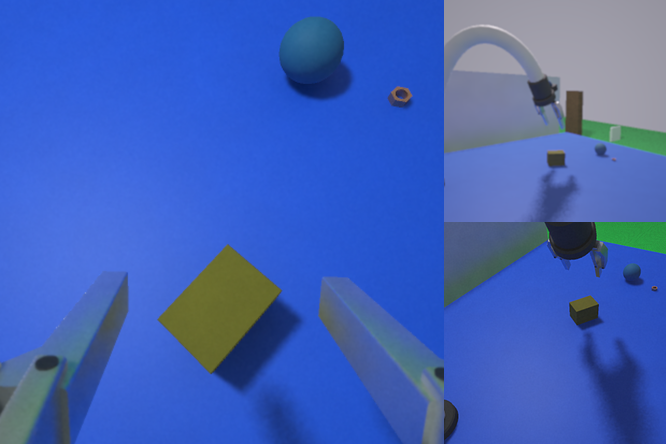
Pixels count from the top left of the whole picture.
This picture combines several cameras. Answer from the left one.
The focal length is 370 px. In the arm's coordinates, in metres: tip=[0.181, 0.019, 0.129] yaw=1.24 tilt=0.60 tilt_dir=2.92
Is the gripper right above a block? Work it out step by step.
Block: pixel (219, 307)
Spot straight below the gripper: (224, 324)
Gap right in the image ≈ -0.002 m
Gap up in the image ≈ 0.010 m
Image right, in the arm's axes = (cos(yaw), sin(yaw)) = (cos(1.24), sin(1.24)) = (0.325, 0.946)
Image up, in the arm's axes = (-sin(yaw), cos(yaw)) = (-0.946, 0.325)
Move = gap right × image right + gap up × image up = -0.002 × (0.325, 0.946) + 0.010 × (-0.946, 0.325) = (-0.010, 0.001) m
New position = tip + move = (0.181, 0.019) + (-0.010, 0.001) = (0.171, 0.020) m
Distance to move = √((-0.010)² + 0.001²) = 0.010 m
Lined up (within 0.02 m)? 0.010 < 0.02, so yes
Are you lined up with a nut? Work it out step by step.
Nut: pixel (400, 93)
Spot straight below the gripper: (224, 324)
Gap right in the image ≈ 0.164 m
Gap up in the image ≈ 0.214 m
Image right, in the arm's axes = (cos(yaw), sin(yaw)) = (cos(1.24), sin(1.24)) = (0.325, 0.946)
Image up, in the arm's axes = (-sin(yaw), cos(yaw)) = (-0.946, 0.325)
Move = gap right × image right + gap up × image up = 0.164 × (0.325, 0.946) + 0.214 × (-0.946, 0.325) = (-0.149, 0.225) m
New position = tip + move = (0.181, 0.019) + (-0.149, 0.225) = (0.032, 0.244) m
Distance to move = √((-0.149)² + 0.225²) = 0.270 m
Lined up (within 0.02 m)? 0.270 ≥ 0.02, so no
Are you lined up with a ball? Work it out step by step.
Ball: pixel (311, 50)
Spot straight below the gripper: (224, 324)
Gap right in the image ≈ 0.076 m
Gap up in the image ≈ 0.226 m
Image right, in the arm's axes = (cos(yaw), sin(yaw)) = (cos(1.24), sin(1.24)) = (0.325, 0.946)
Image up, in the arm's axes = (-sin(yaw), cos(yaw)) = (-0.946, 0.325)
Move = gap right × image right + gap up × image up = 0.076 × (0.325, 0.946) + 0.226 × (-0.946, 0.325) = (-0.189, 0.145) m
New position = tip + move = (0.181, 0.019) + (-0.189, 0.145) = (-0.008, 0.164) m
Distance to move = √((-0.189)² + 0.145²) = 0.238 m
Lined up (within 0.02 m)? 0.238 ≥ 0.02, so no
